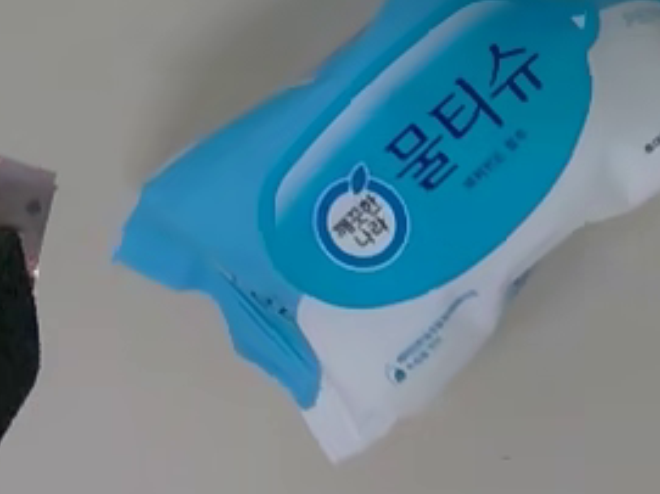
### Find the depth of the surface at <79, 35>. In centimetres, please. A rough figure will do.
26 centimetres

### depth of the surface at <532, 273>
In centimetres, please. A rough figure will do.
25 centimetres

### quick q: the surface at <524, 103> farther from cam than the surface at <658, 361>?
no

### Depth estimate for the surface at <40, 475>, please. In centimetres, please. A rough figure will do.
28 centimetres

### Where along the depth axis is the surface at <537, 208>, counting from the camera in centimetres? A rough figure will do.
20 centimetres

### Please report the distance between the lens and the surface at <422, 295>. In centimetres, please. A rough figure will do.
20 centimetres

